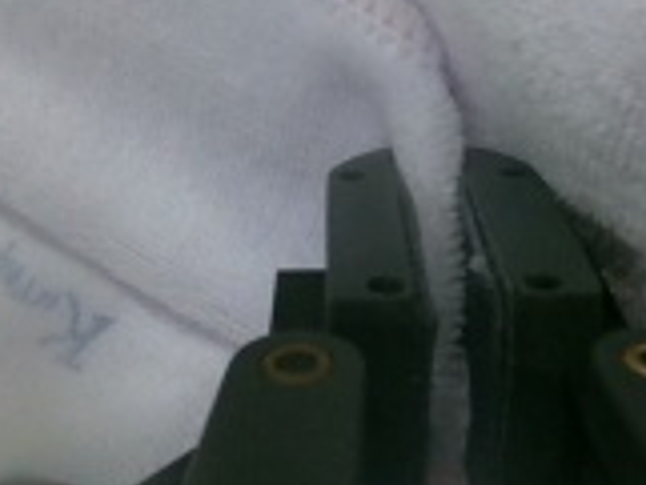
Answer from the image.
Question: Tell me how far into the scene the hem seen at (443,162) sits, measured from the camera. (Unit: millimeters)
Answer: 98 mm from the camera.

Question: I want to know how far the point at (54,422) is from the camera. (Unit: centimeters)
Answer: Close to 12.3 cm.

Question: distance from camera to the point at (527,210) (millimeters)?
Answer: 88 mm.

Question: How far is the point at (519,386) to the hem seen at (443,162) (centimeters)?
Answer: It comes to 3.0 cm.

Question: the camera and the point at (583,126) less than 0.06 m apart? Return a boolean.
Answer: False

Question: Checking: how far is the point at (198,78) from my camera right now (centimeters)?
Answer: About 12.3 cm from the camera.

